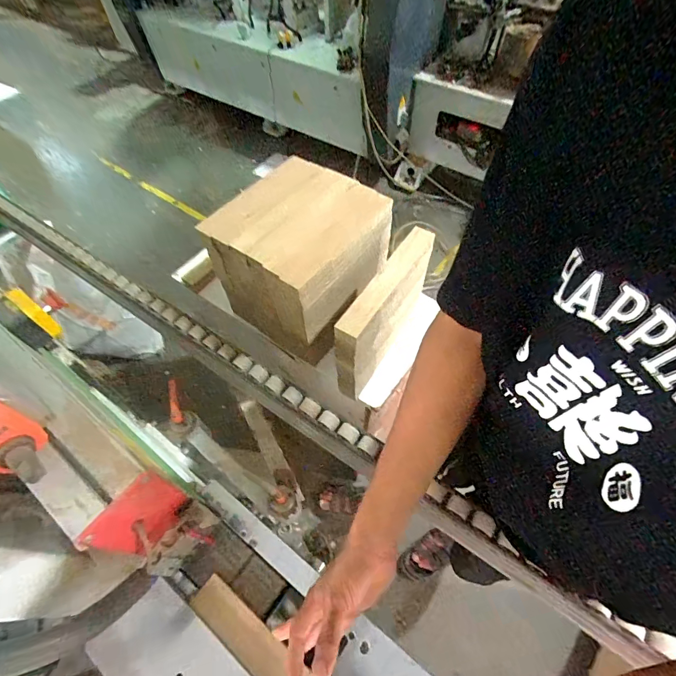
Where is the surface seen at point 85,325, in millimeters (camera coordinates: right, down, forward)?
(-1066, -54, 1629)

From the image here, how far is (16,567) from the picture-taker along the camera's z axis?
0.51 meters

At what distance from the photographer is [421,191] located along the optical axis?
86.93 inches

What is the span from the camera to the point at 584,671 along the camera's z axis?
1075mm

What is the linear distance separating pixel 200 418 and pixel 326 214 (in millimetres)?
526

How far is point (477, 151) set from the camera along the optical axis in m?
1.95

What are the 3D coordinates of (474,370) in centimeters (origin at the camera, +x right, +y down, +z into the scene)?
(16.4, 3.9, 46.5)

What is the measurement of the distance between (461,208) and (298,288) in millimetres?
1762

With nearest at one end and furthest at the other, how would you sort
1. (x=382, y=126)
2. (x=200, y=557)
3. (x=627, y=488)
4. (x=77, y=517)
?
(x=627, y=488) → (x=77, y=517) → (x=200, y=557) → (x=382, y=126)

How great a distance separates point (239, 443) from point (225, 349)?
9.15 inches

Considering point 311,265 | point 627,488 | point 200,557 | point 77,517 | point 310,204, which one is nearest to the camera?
point 627,488

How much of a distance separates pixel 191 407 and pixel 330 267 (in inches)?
18.12

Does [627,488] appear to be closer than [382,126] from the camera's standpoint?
Yes

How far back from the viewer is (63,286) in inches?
61.14

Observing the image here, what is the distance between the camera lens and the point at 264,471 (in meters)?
0.82

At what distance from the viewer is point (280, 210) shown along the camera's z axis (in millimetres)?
760

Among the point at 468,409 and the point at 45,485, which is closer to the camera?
the point at 45,485

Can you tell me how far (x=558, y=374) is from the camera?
31.6 cm

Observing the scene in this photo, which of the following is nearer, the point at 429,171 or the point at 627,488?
the point at 627,488

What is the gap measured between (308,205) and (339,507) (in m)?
1.10

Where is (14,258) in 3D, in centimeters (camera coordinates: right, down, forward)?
(-125.4, -30.8, 149.4)

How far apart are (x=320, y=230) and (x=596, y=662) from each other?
1394 mm

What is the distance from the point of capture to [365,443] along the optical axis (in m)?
0.66
